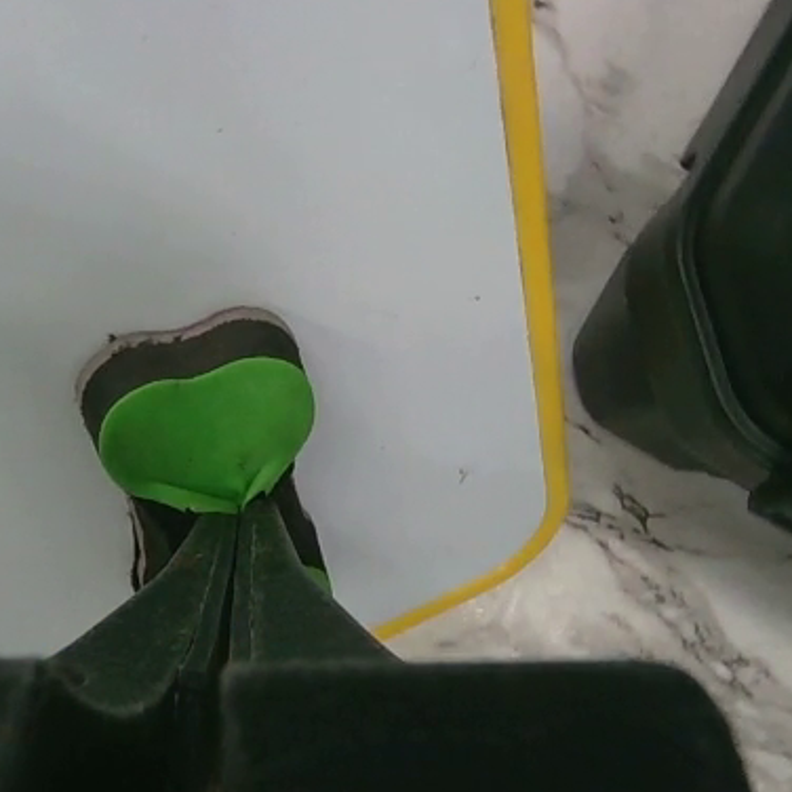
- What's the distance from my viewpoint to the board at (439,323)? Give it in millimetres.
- 148 millimetres
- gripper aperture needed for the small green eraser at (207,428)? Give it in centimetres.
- 2.3 centimetres
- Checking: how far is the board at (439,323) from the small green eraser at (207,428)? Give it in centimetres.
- 4.7 centimetres
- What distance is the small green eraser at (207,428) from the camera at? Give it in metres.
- 0.131 metres
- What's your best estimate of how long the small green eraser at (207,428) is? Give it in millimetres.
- 35 millimetres
